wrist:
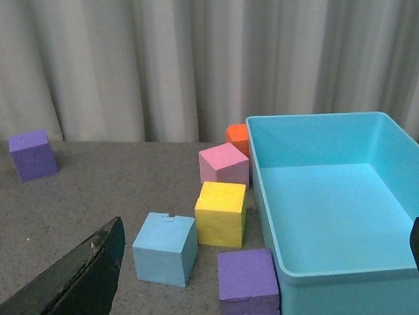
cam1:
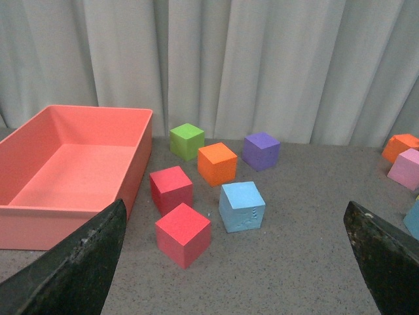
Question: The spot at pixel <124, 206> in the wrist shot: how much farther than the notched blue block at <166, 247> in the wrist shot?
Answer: 154 mm.

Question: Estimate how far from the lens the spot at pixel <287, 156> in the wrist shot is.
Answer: 623 mm.

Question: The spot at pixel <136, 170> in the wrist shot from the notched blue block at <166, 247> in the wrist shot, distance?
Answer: 267 mm.

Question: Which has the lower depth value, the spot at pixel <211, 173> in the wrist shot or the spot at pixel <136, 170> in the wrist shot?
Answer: The spot at pixel <211, 173> in the wrist shot.

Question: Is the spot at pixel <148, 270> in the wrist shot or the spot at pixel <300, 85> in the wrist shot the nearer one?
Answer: The spot at pixel <148, 270> in the wrist shot.

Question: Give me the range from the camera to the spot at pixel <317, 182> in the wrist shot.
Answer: 583 mm.

